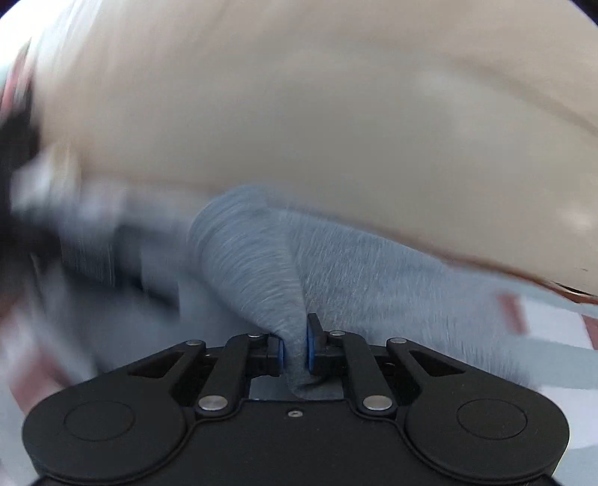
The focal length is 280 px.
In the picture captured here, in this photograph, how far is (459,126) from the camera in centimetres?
22.8

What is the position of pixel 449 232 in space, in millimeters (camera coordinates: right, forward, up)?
(193, 299, 34)

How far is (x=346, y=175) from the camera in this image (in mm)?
317

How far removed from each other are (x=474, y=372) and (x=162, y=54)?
1.559ft

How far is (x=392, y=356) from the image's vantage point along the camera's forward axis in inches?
3.23

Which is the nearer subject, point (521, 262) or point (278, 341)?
point (278, 341)

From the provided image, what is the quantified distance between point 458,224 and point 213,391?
32.6cm

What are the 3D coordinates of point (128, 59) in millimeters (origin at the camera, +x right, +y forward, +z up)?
(-276, 312, 339)

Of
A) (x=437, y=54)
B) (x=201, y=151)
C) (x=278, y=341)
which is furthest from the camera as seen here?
(x=201, y=151)

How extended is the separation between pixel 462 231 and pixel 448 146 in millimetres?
106

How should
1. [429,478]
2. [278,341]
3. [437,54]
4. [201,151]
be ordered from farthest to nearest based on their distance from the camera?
[201,151]
[437,54]
[278,341]
[429,478]

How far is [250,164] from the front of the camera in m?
0.359

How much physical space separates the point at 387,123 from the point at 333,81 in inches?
2.95

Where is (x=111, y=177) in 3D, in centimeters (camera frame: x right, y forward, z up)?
(-39.1, 48.9, 17.8)

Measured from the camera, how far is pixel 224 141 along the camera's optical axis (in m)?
0.354

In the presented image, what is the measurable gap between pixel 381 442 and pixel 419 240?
0.319 m

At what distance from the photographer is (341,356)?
93 mm

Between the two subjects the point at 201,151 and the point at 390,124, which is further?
the point at 201,151

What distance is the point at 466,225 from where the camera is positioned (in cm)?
28.4

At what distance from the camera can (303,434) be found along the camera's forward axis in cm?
4.7

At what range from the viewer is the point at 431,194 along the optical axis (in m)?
0.285

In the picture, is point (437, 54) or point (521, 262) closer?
point (437, 54)

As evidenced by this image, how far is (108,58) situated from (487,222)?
0.660 metres
